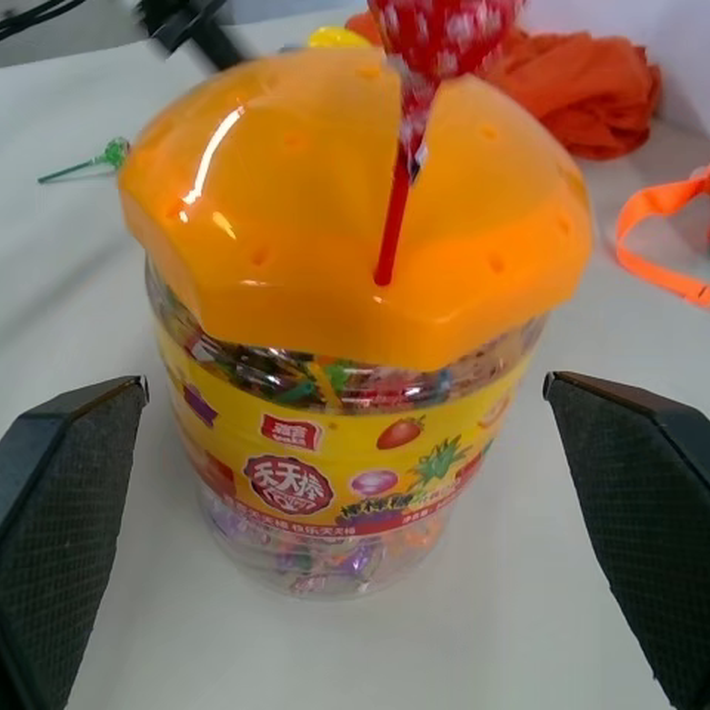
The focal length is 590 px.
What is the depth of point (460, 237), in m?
0.14
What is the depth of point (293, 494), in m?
0.20
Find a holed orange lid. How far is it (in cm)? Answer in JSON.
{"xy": [346, 178], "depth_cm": 14.4}
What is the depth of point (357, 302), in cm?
13.8
